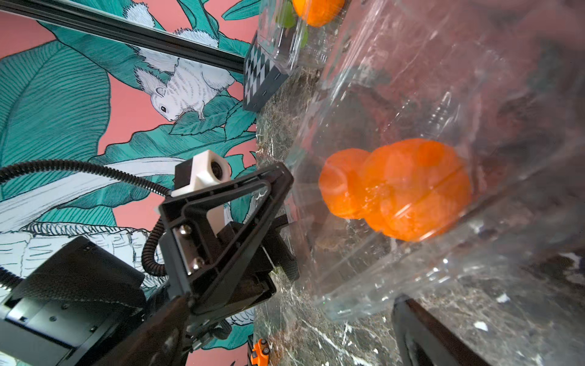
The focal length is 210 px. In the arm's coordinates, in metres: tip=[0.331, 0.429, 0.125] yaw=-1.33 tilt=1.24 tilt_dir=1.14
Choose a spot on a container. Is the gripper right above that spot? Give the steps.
Container: at (464, 75)
Where the gripper would land: (438, 281)
Offset right in the image ≈ 0.030 m
Offset up in the image ≈ 0.121 m
Image right, in the arm's axes = (cos(yaw), sin(yaw)) = (cos(-1.33), sin(-1.33)) = (0.238, -0.971)
Image up, in the arm's axes = (-sin(yaw), cos(yaw)) = (0.971, 0.238)
Move = offset right * image right + offset up * image up = 0.030 * (0.238, -0.971) + 0.121 * (0.971, 0.238) = (0.125, 0.000) m
Target = tip + move = (0.331, 0.429) + (0.125, 0.000) = (0.456, 0.429) m
Length of the move = sqrt(0.125^2 + 0.000^2) = 0.125 m
Lined up (within 0.02 m)? 0.125 >= 0.02, so no
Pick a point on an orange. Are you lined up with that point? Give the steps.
Orange: at (321, 12)
Where the gripper would land: (438, 281)
Offset right in the image ≈ -0.064 m
Offset up in the image ≈ 0.241 m
Image right, in the arm's axes = (cos(yaw), sin(yaw)) = (cos(-1.33), sin(-1.33)) = (0.238, -0.971)
Image up, in the arm's axes = (-sin(yaw), cos(yaw)) = (0.971, 0.238)
Move = offset right * image right + offset up * image up = -0.064 * (0.238, -0.971) + 0.241 * (0.971, 0.238) = (0.219, 0.120) m
Target = tip + move = (0.331, 0.429) + (0.219, 0.120) = (0.550, 0.549) m
Length of the move = sqrt(0.219^2 + 0.120^2) = 0.250 m
Lined up (within 0.02 m)? 0.250 >= 0.02, so no
